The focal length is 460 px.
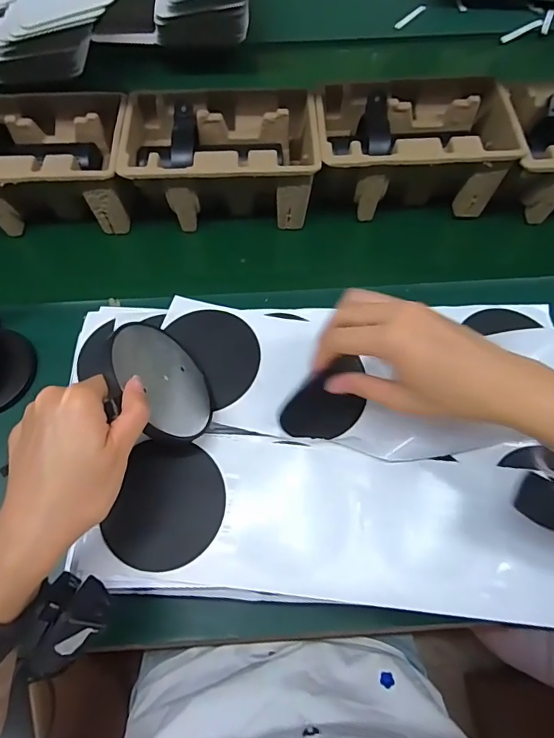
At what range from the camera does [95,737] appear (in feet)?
2.045

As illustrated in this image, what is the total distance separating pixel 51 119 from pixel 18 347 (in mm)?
297

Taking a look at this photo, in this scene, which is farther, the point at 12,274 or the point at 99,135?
the point at 12,274

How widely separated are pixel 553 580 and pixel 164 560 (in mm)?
277

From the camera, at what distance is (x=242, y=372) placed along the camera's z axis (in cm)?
44.9

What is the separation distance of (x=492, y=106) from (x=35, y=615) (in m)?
0.686

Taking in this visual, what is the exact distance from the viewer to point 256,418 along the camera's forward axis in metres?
0.377

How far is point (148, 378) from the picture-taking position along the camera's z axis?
32.9cm

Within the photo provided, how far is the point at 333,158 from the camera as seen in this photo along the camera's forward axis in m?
0.495

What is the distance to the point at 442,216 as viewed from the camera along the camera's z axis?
60.8 centimetres

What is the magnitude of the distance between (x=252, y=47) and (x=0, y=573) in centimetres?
98.4

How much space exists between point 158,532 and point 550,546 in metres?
0.292

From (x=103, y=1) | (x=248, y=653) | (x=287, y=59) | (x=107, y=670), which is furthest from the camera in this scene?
(x=287, y=59)

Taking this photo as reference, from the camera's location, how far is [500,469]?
0.371 meters

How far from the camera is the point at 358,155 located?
1.641ft

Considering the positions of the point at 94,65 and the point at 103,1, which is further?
the point at 94,65

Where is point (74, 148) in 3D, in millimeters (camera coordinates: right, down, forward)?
(-239, -260, 517)

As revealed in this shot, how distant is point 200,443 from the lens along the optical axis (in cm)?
36.9

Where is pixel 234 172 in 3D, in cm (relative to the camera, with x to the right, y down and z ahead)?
(-4.7, -21.8, 49.0)

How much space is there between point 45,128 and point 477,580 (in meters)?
0.659

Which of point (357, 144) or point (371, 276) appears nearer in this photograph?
point (357, 144)

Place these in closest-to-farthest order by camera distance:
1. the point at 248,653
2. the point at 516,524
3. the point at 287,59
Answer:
the point at 516,524 → the point at 248,653 → the point at 287,59

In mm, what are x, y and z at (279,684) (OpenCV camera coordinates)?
(1, 289, 438)
